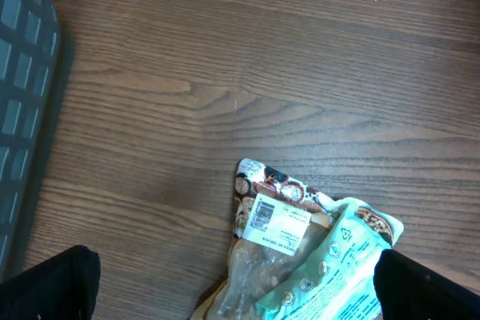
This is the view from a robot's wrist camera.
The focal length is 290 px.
Compared with the jaws, is the grey basket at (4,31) on the left or the right? left
Compared with the jaws, is the teal packet at (325,292) on the left or the right? right
After a 0.2 m push forward along its pointing axis, is the end effector still shy of the teal packet at (325,292)? no
